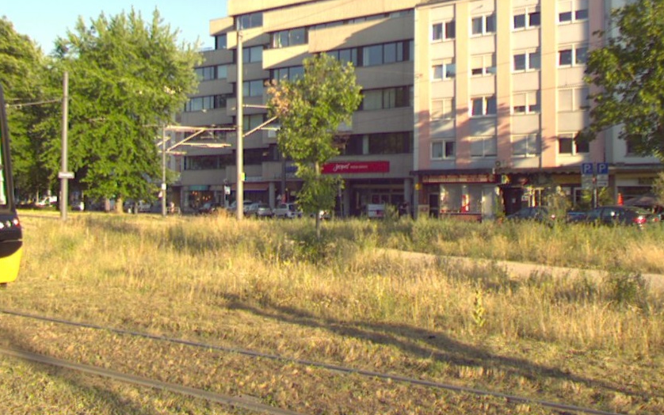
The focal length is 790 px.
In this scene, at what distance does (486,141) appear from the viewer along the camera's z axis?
2304 inches

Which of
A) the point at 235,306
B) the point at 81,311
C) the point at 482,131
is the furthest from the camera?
the point at 482,131

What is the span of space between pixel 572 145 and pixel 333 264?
140ft

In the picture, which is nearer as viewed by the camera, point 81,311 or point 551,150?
point 81,311

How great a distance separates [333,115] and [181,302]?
6963 millimetres

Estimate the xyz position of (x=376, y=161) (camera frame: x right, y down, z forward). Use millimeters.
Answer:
(3885, -4017, 70532)

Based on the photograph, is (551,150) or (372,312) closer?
(372,312)

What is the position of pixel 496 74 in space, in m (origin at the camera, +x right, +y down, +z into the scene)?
(11.72, -9.35, 57.76)

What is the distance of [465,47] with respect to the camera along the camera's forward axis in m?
59.2

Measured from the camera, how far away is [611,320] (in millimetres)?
10036

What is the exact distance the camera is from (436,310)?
35.8 feet

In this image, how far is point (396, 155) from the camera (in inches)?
2754

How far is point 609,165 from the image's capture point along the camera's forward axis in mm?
43750

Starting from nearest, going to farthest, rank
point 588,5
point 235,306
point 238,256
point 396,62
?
1. point 235,306
2. point 238,256
3. point 588,5
4. point 396,62

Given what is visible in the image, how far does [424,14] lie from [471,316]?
2102 inches

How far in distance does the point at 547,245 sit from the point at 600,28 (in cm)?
3764

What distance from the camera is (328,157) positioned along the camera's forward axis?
17862 millimetres

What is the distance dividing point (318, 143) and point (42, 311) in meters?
7.86

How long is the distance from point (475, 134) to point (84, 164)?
33.2m

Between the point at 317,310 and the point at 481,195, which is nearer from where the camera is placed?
the point at 317,310

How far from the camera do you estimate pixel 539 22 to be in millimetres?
55978

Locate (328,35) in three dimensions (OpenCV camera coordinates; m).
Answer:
(-0.43, -15.62, 73.45)

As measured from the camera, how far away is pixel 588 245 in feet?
71.4
